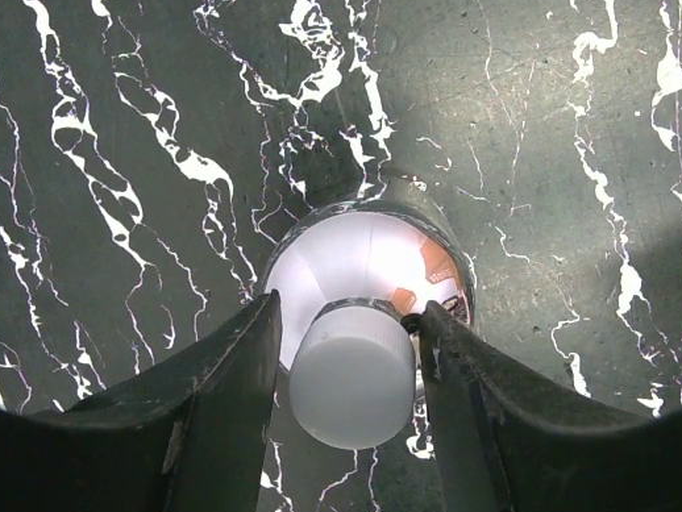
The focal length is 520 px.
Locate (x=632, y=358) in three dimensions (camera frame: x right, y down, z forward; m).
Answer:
(0.162, 0.057, 0.282)

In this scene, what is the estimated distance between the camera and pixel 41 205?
29.9 centimetres

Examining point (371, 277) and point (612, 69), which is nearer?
point (371, 277)

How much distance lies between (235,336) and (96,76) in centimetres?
23.2

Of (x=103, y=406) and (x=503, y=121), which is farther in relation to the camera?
(x=503, y=121)

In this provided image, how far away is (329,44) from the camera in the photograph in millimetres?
260

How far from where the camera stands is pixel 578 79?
25.0 centimetres

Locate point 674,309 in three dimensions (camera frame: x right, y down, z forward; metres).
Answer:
(0.180, 0.029, 0.272)

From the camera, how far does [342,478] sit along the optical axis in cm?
32.0

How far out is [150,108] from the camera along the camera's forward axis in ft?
0.912

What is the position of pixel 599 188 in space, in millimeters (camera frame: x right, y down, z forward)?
(134, -35, 262)

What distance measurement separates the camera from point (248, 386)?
0.351ft

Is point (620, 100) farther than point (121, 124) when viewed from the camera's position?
No

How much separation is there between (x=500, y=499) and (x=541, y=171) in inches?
8.92

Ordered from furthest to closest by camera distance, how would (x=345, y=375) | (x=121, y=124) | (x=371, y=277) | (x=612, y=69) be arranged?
1. (x=121, y=124)
2. (x=612, y=69)
3. (x=371, y=277)
4. (x=345, y=375)

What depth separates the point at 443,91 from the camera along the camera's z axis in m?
0.259

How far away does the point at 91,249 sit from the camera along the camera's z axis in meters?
0.302

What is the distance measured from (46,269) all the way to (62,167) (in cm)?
6.2

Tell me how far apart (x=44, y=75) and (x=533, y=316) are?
29.9cm

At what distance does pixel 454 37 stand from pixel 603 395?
0.697ft

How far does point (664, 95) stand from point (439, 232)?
0.165 m

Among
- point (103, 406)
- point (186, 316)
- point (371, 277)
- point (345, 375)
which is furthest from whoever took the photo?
point (186, 316)

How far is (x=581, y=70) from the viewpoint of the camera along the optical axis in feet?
0.818
